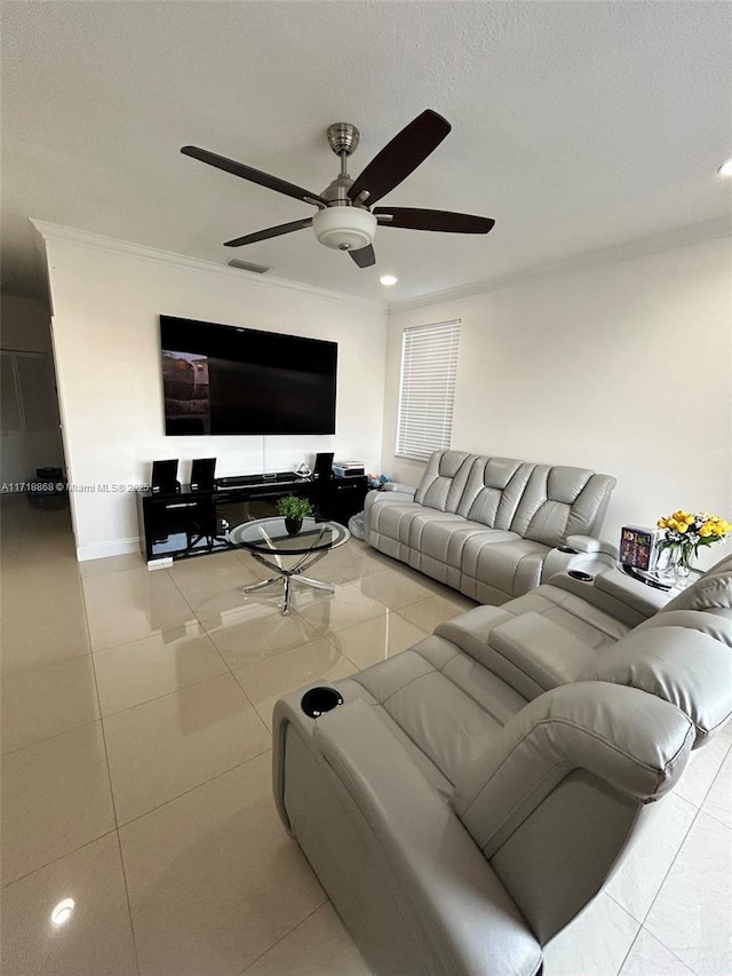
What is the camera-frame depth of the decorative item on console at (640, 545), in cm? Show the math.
Opposite edges: (638, 527), (638, 570)
Physical size parallel to the image plane ~ 26.1 cm
Apparent size = 570 - 527 = 43 px
Focal length ~ 400 px
Depth = focal length * physical size / apparent size = 400 * 26.1 / 43 = 242.8 cm
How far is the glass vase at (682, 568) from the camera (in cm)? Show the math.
Opposite edges: (681, 546), (681, 590)
Physical size parallel to the image plane ~ 23.7 cm
Apparent size = 590 - 546 = 44 px
Depth = focal length * physical size / apparent size = 400 * 23.7 / 44 = 215.5 cm
